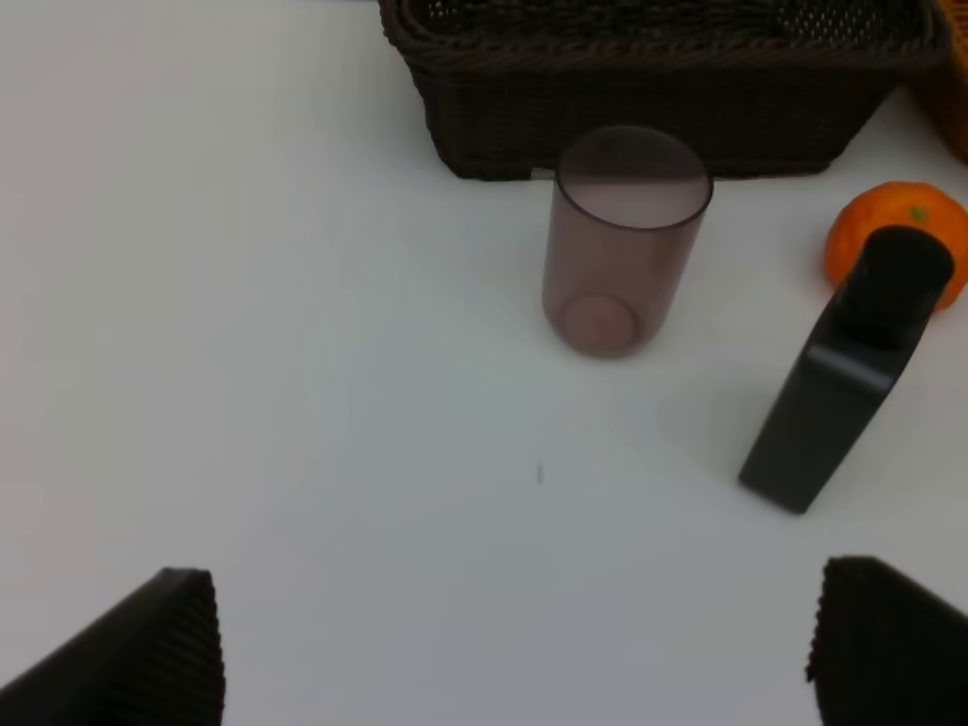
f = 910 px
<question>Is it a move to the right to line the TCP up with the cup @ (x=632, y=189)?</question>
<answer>Yes.</answer>
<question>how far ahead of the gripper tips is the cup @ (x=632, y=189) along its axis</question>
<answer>30.3 cm.</answer>
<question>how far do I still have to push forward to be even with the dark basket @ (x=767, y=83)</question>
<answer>37.8 cm.</answer>
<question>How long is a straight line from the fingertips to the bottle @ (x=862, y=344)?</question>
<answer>25.4 cm.</answer>
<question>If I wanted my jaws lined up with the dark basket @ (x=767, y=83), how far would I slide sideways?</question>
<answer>13.7 cm right.</answer>
